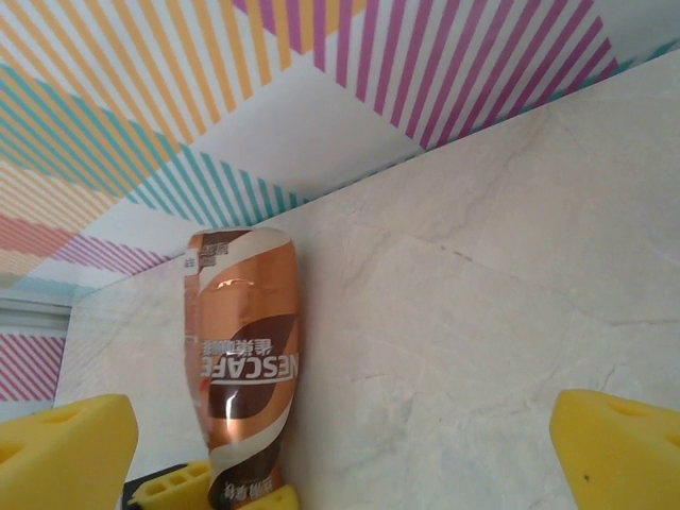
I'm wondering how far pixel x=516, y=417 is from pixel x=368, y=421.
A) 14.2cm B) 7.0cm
B) 7.0cm

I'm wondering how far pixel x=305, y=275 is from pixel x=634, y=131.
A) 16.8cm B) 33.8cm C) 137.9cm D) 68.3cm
A) 16.8cm

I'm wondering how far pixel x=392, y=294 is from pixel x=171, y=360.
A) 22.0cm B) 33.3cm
A) 22.0cm

